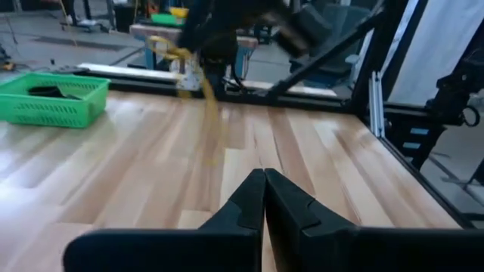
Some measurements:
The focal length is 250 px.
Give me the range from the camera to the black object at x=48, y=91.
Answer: 43.2 cm.
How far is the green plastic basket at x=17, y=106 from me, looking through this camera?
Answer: 38.3 cm.
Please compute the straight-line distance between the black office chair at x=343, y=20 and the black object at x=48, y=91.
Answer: 271.1 cm.
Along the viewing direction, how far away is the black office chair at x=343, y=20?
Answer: 248.2 cm.
